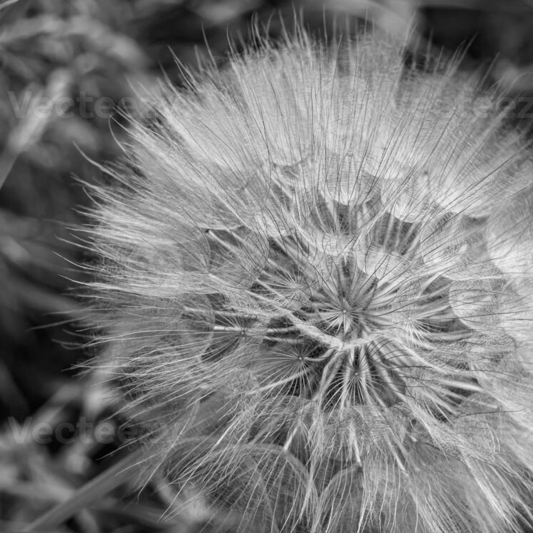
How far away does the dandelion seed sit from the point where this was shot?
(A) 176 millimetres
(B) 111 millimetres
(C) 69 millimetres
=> A
